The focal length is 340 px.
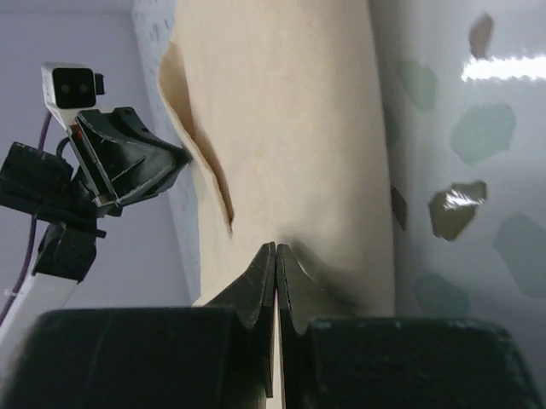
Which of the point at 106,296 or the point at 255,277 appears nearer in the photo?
the point at 255,277

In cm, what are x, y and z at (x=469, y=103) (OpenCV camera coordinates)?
(4.1, -2.3, 7.2)

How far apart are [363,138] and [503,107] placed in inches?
1.50

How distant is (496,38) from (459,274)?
0.054 meters

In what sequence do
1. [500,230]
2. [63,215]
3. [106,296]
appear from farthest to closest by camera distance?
[106,296] → [63,215] → [500,230]

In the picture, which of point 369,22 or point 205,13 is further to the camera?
point 205,13

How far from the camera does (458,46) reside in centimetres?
7.1

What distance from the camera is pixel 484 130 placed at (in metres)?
0.070

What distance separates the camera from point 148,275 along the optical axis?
870 mm

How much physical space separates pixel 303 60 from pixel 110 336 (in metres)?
0.102

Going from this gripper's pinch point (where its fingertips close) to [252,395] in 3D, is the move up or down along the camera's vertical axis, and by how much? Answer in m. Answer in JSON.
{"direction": "down", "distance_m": 0.016}

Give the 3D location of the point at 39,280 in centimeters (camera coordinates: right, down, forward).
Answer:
(-29.4, 8.7, 40.6)

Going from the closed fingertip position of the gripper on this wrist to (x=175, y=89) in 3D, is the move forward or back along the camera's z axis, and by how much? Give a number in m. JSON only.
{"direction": "forward", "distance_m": 0.148}

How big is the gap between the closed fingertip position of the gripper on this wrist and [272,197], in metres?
0.028

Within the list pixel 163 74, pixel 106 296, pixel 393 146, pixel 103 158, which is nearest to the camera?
pixel 393 146

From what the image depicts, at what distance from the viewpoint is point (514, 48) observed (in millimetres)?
62

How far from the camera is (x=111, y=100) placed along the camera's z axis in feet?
2.339

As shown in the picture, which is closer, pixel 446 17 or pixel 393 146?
pixel 446 17

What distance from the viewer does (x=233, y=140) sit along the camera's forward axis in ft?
0.702

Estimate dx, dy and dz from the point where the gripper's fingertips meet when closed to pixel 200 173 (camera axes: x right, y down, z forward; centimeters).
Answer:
(-7.1, -5.1, 15.7)

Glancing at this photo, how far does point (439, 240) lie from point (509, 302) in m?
0.021

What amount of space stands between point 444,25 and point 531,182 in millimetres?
39

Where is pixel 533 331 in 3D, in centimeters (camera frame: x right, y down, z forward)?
(5.4, 2.6, 7.1)

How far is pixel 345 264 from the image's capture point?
0.107 metres

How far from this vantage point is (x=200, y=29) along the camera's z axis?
22.6 centimetres

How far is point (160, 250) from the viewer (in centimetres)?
86.1

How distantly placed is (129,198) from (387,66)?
301 mm
